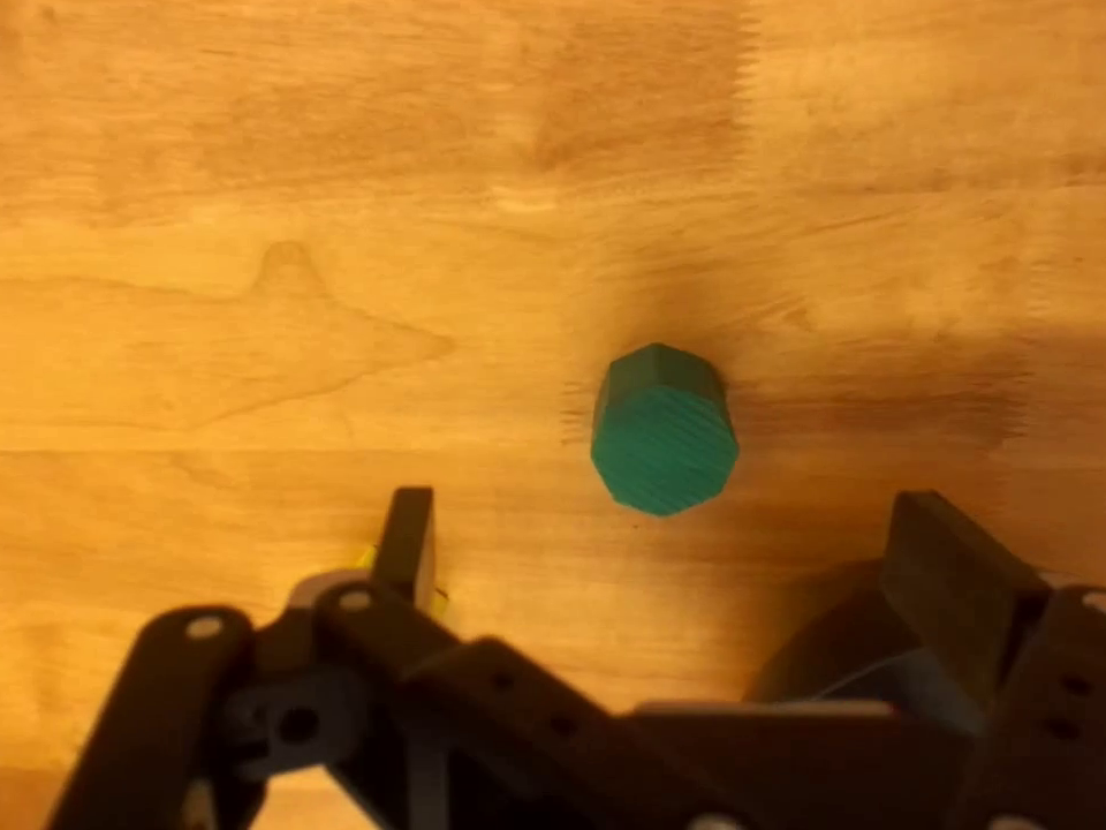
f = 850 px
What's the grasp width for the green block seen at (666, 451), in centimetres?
3.7 cm or so.
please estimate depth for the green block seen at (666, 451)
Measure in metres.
Estimated at 0.228 m.
